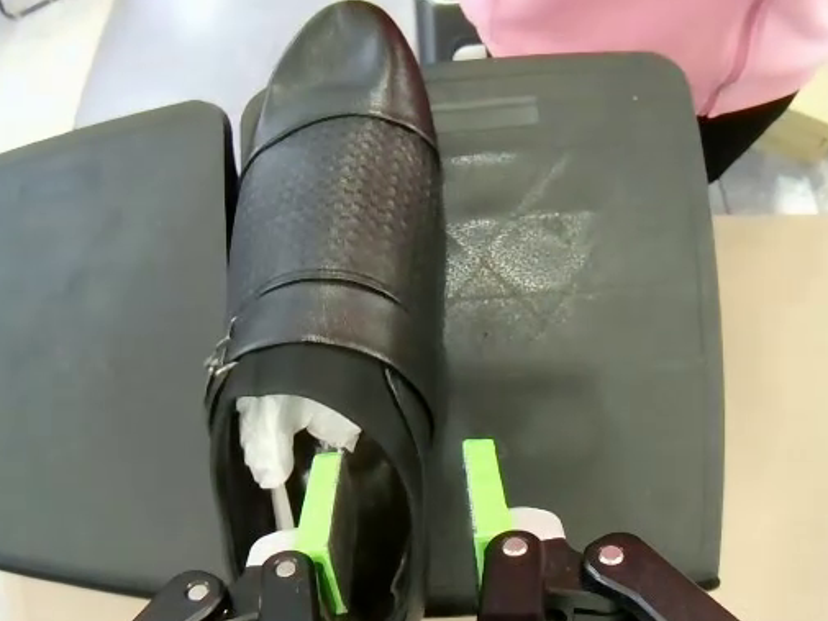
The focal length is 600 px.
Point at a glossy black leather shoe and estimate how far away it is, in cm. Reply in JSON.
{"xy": [336, 251], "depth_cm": 18.7}
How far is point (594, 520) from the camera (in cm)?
24.6
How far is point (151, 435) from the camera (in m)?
0.28
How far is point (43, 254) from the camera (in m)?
0.29
